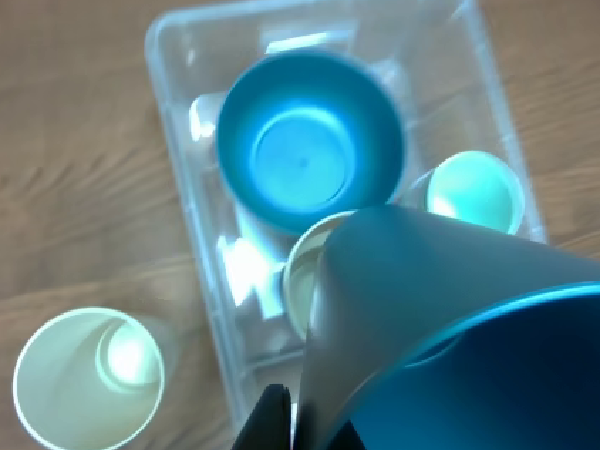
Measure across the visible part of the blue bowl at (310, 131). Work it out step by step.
Real size ≈ 16.5 cm
Opposite edges: (220, 168), (393, 106)
Size in pixels = √((393 - 220)² + (168 - 106)²) = 184 px
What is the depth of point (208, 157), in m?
0.48
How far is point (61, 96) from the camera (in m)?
0.47
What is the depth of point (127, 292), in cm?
45.8
